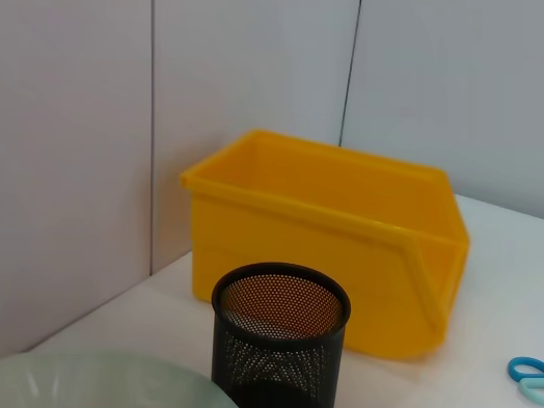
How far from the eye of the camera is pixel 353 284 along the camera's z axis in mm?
468

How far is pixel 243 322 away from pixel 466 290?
10.53 inches

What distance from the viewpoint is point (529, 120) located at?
0.763 meters

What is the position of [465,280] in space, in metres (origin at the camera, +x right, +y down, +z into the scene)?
(0.187, 0.074, 0.612)

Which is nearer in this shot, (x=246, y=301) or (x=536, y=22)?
(x=246, y=301)

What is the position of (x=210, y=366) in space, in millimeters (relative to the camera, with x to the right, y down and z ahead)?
(-45, 120, 470)

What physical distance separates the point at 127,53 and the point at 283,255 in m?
0.189

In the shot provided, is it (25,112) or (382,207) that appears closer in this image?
(25,112)

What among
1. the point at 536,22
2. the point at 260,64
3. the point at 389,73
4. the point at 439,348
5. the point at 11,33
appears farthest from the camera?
the point at 389,73

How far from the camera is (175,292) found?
554 millimetres

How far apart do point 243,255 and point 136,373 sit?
0.141 metres

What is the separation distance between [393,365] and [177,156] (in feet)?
0.824

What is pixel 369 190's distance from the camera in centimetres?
56.9

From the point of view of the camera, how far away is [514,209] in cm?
81.1

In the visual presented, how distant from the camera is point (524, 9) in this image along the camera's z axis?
72.5cm

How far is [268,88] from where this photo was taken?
66.5 centimetres

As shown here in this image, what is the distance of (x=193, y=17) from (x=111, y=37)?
96 millimetres

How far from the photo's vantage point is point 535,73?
0.742m

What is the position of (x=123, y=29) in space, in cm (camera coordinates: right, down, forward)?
(-10.6, -12.4, 45.1)

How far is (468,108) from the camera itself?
0.793 m

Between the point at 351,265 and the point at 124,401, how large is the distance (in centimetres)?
18.1

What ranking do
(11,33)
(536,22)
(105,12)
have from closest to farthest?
(11,33) < (105,12) < (536,22)

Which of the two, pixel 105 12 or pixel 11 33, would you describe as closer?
pixel 11 33
